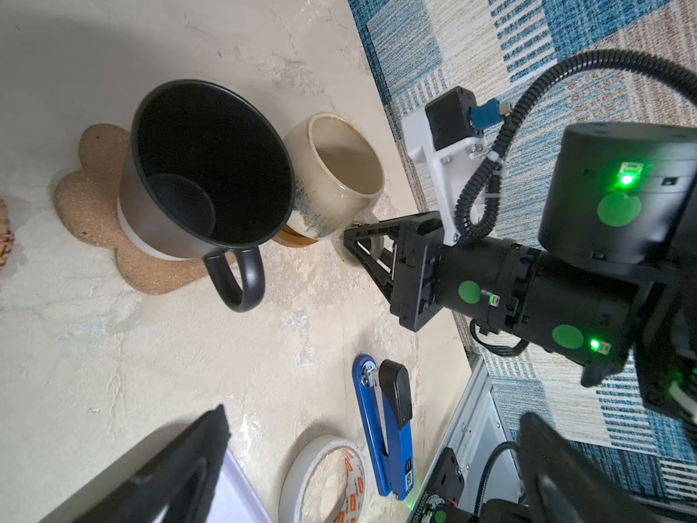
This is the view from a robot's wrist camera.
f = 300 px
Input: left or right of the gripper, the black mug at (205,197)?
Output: left
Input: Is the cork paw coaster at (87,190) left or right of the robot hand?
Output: left
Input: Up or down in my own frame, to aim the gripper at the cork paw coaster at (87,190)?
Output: up
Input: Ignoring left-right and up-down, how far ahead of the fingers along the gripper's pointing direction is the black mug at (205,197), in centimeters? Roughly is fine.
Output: 18
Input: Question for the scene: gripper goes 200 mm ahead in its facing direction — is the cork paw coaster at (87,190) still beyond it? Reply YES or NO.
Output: NO
